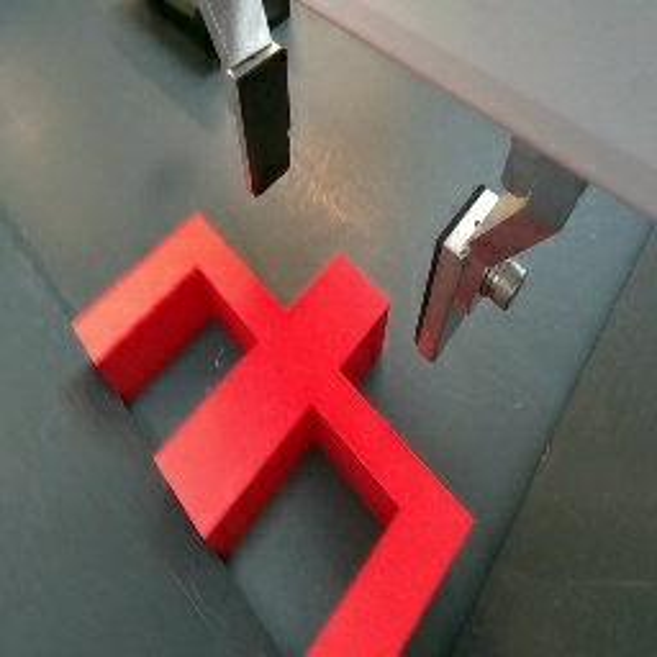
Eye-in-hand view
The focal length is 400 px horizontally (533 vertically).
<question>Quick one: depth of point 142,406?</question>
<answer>I'd estimate 18.7cm.</answer>
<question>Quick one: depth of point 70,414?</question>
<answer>I'd estimate 16.0cm.</answer>
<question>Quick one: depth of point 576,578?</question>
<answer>I'd estimate 12.7cm.</answer>
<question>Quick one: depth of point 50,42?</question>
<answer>I'd estimate 31.6cm.</answer>
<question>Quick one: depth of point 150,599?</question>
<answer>I'd estimate 12.7cm.</answer>
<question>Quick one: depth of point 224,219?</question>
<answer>I'd estimate 23.4cm.</answer>
